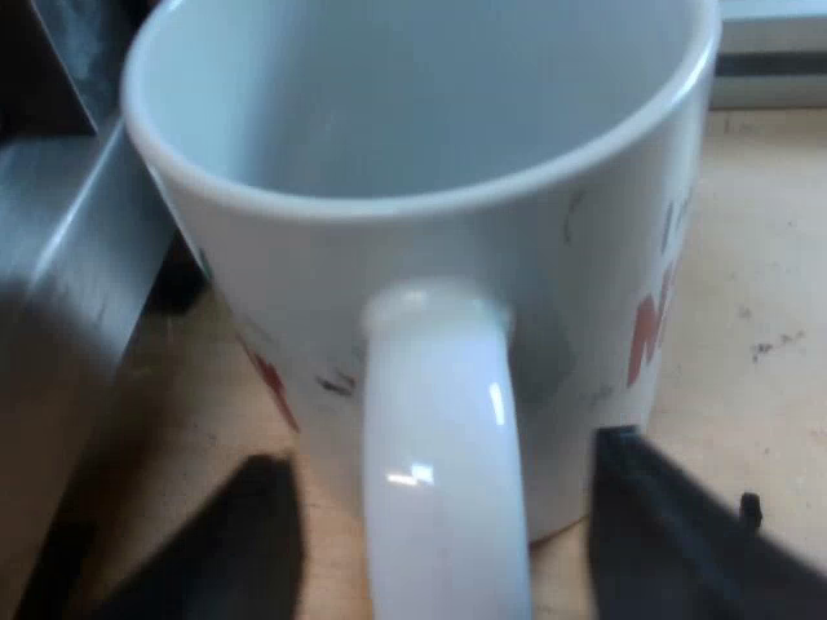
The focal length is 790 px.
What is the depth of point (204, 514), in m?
0.093
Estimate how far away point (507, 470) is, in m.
0.083
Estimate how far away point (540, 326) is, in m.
0.104
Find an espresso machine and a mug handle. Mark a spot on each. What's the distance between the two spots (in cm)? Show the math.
Espresso machine: at (71, 258), depth ≈ 15.9 cm
Mug handle: at (439, 439), depth ≈ 8.3 cm
Gap in the image plane ≈ 7.6 cm
Depth gap = 15.9 - 8.3 = 7.6 cm
Distance = √(gap in the image plane² + depth gap²) = √(7.6² + 7.6²) = 10.7 cm
